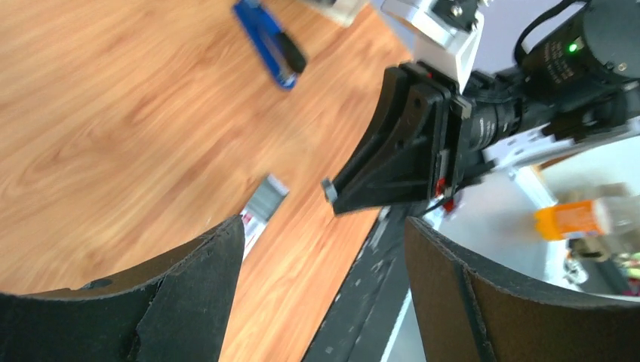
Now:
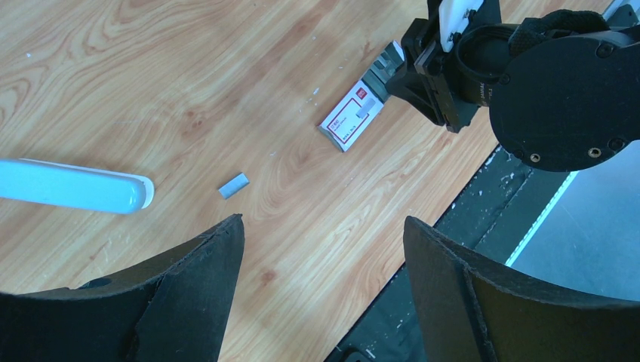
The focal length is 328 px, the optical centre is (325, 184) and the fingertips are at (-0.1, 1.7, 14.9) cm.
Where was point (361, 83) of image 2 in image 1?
[247, 208]
